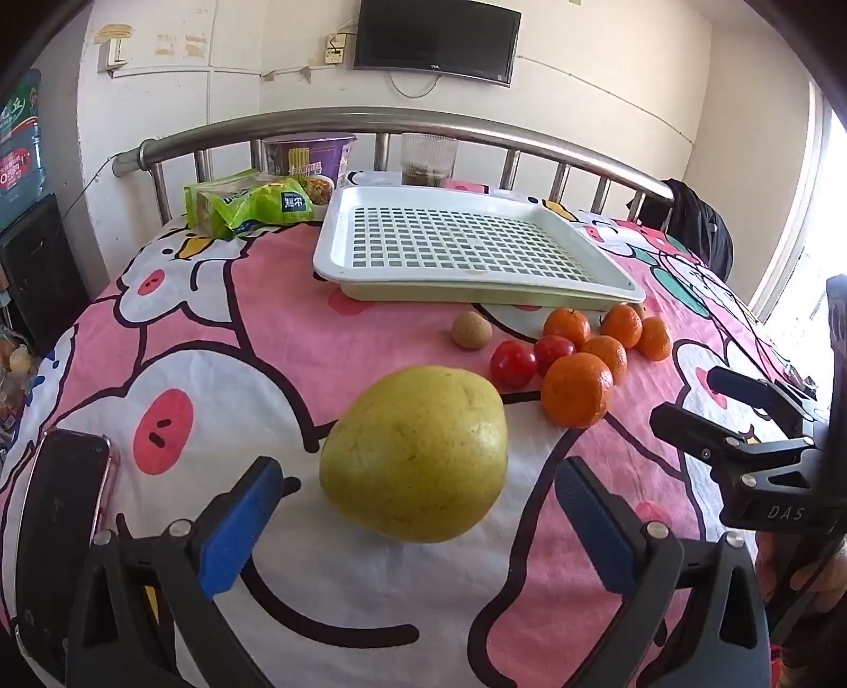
Query: Does the white slotted tray at pixel (389, 242) have to move farther from or closer to the camera to get to the big yellow pear?
[A] closer
[B] farther
Result: [A] closer
Query: Is the big yellow pear less than 50 mm wide from edge to edge?
[A] Yes
[B] No
Result: [B] No
Query: In the frame, which way do you look from the big yellow pear to find the white slotted tray at pixel (389, 242): down or up?
[A] up
[B] down
Result: [A] up
